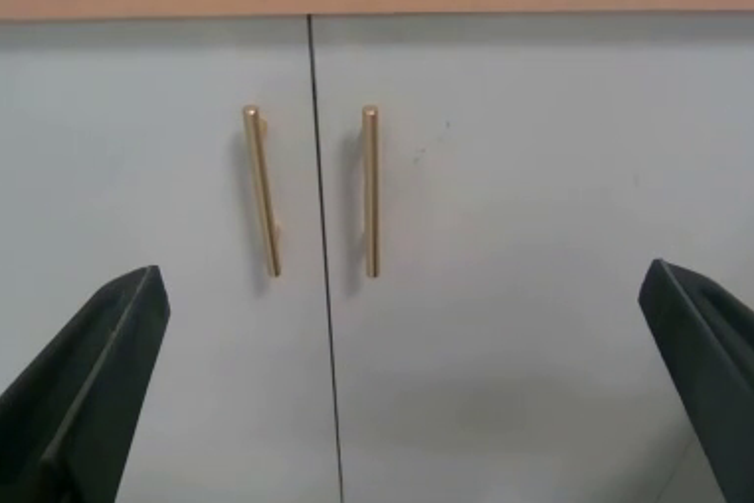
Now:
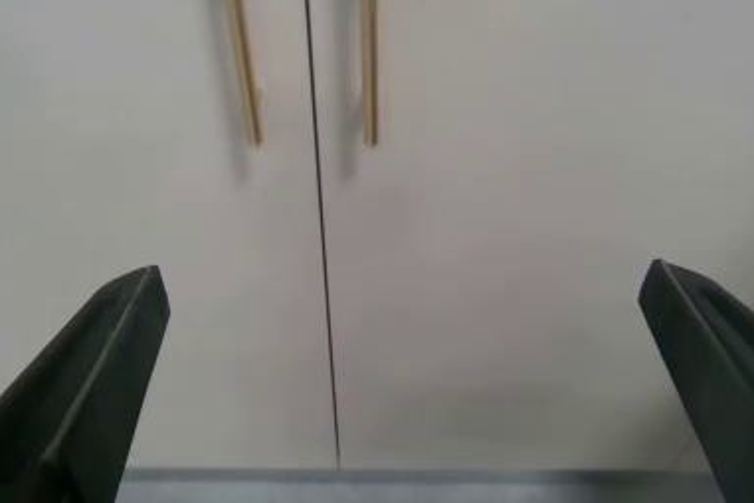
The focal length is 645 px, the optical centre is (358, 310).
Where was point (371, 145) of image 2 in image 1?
[372, 276]
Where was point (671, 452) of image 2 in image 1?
[648, 500]
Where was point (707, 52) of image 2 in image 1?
[658, 200]
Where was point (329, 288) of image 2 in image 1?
[336, 374]
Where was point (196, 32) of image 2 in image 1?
[226, 188]
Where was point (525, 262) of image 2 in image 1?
[507, 355]
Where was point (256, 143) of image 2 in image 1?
[274, 273]
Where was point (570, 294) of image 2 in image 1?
[548, 379]
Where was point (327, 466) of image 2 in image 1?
out of view
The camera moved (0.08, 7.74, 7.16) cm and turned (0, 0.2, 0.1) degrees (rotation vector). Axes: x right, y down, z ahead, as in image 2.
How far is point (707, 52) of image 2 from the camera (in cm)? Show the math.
Match in image 1: (658, 200)
Lens distortion: small
Without the rotation = (658, 200) rotated by (0, -0.2, -0.1) degrees = (655, 200)
Disparity in y = 200 - 52 = 148 px
Pixels from centre = 200 - 310 = -110 px
Depth = (focal length × move down - pixels from centre × move ahead) / disparity = (645 × 7.74 - (-110) × 7.16) / 148 = (4992.3 - (-787.6)) / 148 = 5779.9 / 148 = 39.1 cm
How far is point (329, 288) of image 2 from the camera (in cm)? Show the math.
Match in image 1: (336, 374)
Lens distortion: small
Without the rotation = (336, 374) rotated by (0, -0.2, -0.1) degrees = (334, 374)
Disparity in y = 374 - 288 = 86 px
Pixels from centre = 374 - 310 = 64 px
Depth = (focal length × move down - pixels from centre × move ahead) / disparity = (645 × 7.74 - 64 × 7.16) / 86 = (4992.3 - 458.24) / 86 = 4534.06 / 86 = 52.7 cm
